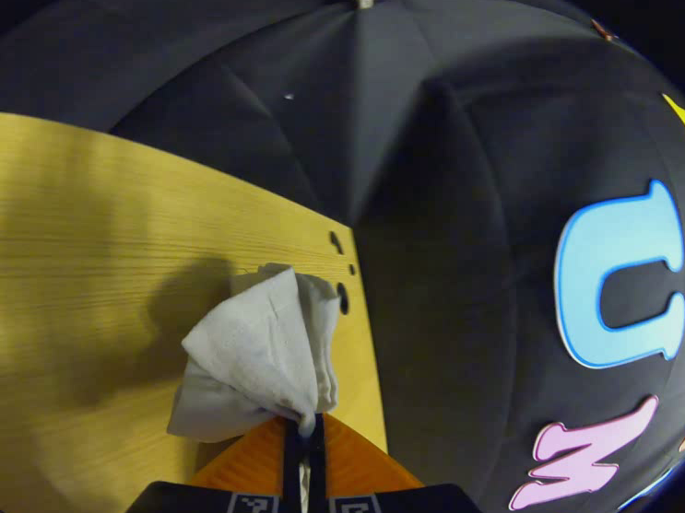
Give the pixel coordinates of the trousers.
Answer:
(259, 359)

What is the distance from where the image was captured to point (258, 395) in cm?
10.5

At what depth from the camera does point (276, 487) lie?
0.187 feet

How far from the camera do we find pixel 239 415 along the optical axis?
10.4 centimetres

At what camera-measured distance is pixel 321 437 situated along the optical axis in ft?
0.309

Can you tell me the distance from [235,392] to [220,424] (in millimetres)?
20

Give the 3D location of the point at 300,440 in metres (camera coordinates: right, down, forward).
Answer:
(-0.015, 0.081, 0.092)

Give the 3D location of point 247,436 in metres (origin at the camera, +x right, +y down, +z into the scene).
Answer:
(-0.036, 0.080, 0.091)

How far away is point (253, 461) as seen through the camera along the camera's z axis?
0.072 meters

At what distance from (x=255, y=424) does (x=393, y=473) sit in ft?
0.220

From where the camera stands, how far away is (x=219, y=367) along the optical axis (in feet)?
0.341

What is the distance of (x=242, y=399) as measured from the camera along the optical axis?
107mm

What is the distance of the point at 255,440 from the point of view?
3.47 inches
